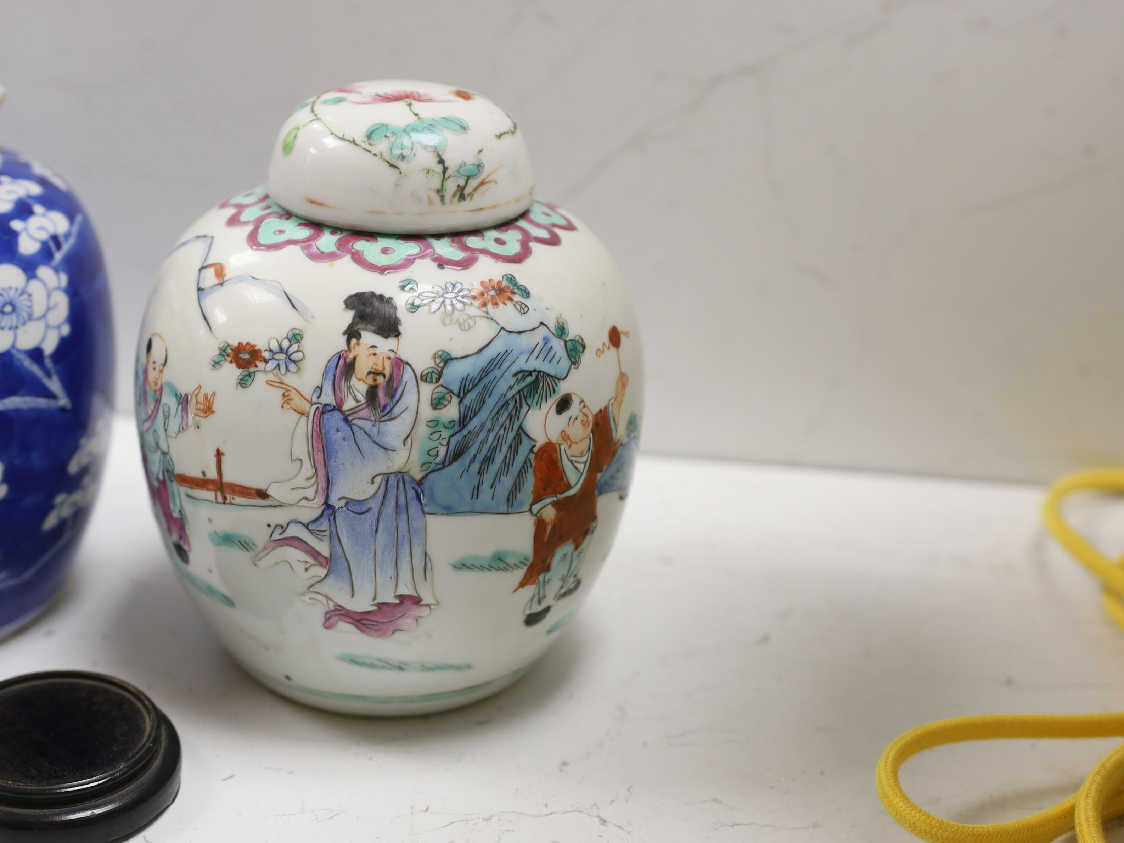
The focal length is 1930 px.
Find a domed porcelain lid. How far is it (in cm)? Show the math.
Location: (400, 160)
Opposite edges: (273, 155), (530, 163)
Apparent size = sqrt((530 - 273)^2 + (163 - 155)^2) = 257 px
Physical size: about 7.6 cm
Depth = focal length * physical size / apparent size = 1930 * 7.6 / 257 = 57.1 cm
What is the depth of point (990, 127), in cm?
77.2
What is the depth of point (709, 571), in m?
0.743
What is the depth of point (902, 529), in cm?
79.1
